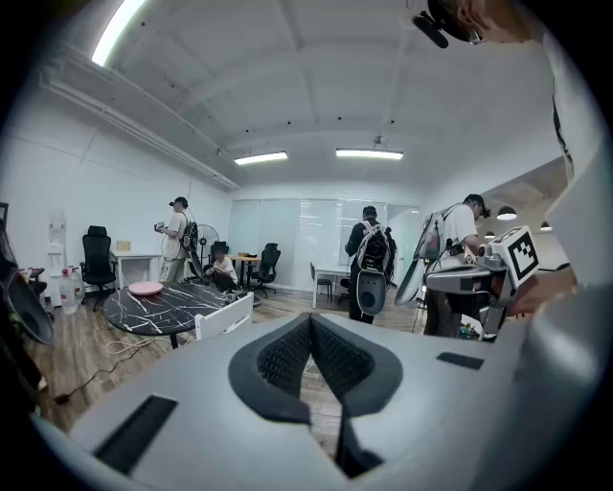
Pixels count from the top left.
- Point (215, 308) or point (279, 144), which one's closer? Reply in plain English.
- The nearer one is point (215, 308).
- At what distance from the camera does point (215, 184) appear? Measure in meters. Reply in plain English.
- I'd estimate 3.48 meters.
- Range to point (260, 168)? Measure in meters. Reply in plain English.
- It's about 3.82 meters away.
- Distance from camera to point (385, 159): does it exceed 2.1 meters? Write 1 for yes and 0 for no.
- 1
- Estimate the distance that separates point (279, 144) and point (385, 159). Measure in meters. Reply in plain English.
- About 2.71 meters.
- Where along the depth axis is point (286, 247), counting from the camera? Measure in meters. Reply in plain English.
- Roughly 3.58 meters from the viewpoint.
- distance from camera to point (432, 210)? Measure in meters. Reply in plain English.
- Its depth is about 2.79 meters.
